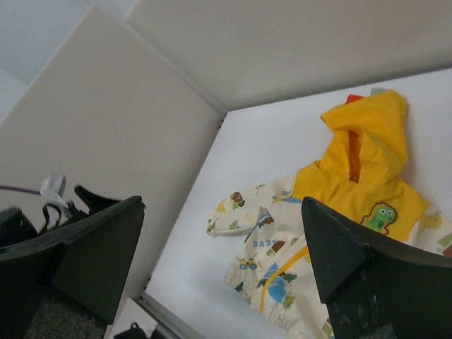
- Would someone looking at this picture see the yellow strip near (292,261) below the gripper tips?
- yes
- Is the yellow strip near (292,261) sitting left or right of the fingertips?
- right
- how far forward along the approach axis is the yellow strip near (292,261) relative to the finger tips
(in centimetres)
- about 13 cm
